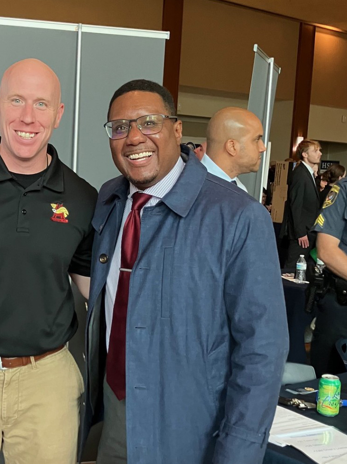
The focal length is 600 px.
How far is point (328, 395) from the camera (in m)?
1.868
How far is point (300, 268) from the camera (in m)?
4.297
